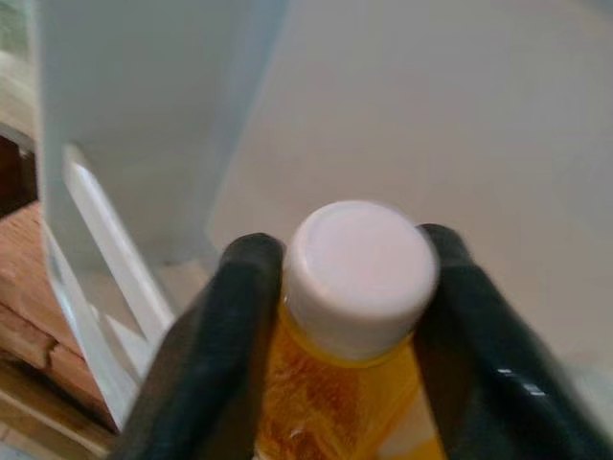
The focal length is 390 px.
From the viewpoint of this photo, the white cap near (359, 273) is 3 inches away.
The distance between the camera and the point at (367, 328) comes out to 3 inches.
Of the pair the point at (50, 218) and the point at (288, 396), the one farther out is the point at (50, 218).
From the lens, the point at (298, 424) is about 4 inches away.
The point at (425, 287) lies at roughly 3 inches from the camera.
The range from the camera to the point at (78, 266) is 8 inches.
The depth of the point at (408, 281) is 3 inches.
